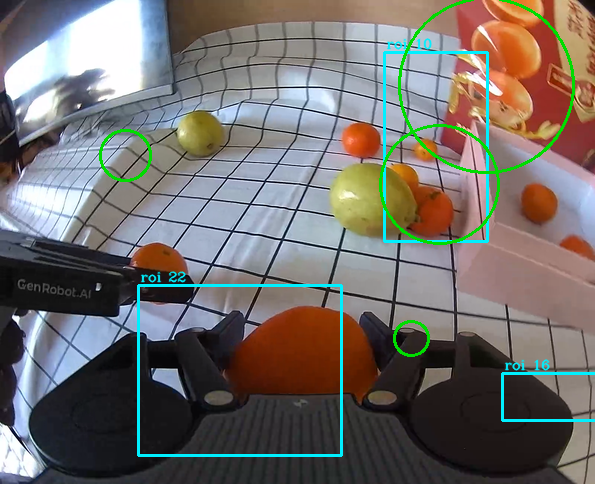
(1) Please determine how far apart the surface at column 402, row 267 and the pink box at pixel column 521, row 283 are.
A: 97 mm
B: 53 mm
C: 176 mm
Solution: A
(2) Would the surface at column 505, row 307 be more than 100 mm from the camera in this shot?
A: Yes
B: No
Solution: A
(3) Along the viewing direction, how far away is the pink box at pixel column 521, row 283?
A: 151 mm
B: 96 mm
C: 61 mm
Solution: A
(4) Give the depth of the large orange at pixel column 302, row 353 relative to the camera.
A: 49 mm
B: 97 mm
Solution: B
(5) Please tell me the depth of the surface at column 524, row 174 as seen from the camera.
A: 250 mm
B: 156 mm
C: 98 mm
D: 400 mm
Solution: A
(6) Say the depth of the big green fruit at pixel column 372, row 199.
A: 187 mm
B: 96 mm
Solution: A
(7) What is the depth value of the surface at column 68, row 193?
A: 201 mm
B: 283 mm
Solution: B
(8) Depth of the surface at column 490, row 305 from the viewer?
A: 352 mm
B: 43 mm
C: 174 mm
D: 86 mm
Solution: C
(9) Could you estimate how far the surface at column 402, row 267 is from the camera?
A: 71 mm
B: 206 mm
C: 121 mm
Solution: B
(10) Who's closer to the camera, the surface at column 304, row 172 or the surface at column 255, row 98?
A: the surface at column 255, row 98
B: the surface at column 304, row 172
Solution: B
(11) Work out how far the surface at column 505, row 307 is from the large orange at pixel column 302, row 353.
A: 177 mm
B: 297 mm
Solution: A
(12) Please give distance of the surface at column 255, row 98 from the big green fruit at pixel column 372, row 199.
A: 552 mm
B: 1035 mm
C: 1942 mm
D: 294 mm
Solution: D
